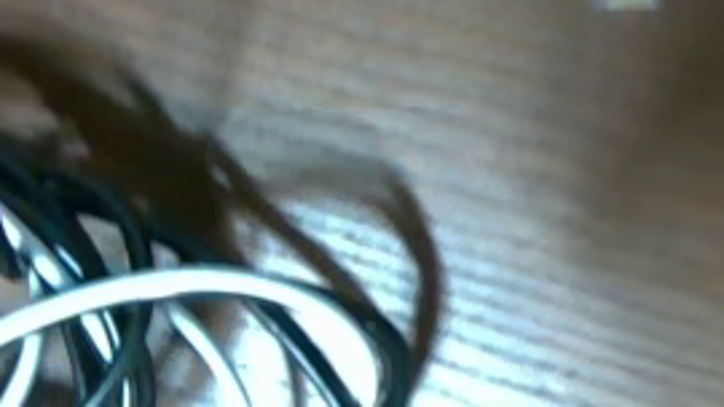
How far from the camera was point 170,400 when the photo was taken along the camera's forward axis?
0.170 meters

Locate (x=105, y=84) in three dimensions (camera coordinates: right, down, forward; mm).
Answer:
(-43, -21, 164)

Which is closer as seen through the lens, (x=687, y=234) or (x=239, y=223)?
(x=687, y=234)

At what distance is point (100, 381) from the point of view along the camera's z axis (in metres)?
0.151

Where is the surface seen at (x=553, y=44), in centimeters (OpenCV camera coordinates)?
(3.2, -2.6, 14.2)

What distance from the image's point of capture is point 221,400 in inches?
6.60

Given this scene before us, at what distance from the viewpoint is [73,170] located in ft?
0.543

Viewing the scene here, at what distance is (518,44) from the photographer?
0.471 ft

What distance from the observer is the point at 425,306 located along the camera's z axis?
0.507 ft

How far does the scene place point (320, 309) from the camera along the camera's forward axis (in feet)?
0.503

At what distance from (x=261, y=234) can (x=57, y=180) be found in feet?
0.113

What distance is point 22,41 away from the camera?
16.7cm

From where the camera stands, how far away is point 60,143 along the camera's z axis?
0.168 meters

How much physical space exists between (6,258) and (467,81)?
7.6 cm

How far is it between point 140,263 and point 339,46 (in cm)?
4.9

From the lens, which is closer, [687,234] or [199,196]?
[687,234]

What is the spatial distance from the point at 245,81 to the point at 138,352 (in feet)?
0.159

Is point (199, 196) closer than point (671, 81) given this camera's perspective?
No

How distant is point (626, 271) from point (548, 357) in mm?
21

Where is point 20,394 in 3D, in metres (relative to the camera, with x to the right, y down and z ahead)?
(-0.054, 0.031, 0.152)

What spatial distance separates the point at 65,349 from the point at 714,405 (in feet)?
0.367
